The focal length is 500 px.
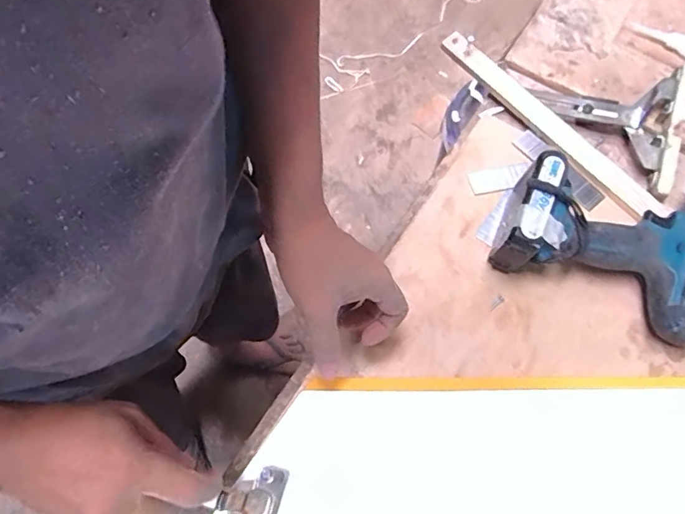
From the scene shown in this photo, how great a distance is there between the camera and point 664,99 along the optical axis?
1.893ft

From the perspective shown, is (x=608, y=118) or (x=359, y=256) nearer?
(x=359, y=256)

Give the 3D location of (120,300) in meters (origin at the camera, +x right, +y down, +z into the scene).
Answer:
(-0.123, 0.024, 0.271)

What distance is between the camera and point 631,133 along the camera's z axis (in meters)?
0.58

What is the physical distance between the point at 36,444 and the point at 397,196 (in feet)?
4.24

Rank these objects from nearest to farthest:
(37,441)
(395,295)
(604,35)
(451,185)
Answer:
(37,441), (395,295), (451,185), (604,35)

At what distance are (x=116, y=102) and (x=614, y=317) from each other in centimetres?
48.7

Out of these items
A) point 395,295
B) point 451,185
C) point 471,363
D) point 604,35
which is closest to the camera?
point 395,295

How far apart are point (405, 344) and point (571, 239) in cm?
18.5

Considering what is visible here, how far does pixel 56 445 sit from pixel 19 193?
7.90 inches

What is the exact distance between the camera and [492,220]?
542 millimetres

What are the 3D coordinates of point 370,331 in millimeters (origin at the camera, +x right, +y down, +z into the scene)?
(25, 66, 441)

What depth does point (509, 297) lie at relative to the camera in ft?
1.66

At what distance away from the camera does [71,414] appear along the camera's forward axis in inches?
13.16

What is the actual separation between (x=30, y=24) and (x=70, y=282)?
12.0 cm

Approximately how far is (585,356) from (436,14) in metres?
1.69

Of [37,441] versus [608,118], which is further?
[608,118]

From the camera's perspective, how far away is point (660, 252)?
47.7cm

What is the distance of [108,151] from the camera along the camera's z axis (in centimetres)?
21.9

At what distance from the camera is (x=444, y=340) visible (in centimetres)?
48.5

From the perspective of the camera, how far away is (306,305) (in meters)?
0.37

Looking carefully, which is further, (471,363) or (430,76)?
(430,76)

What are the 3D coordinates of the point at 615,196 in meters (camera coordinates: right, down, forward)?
(0.294, -0.064, 0.551)
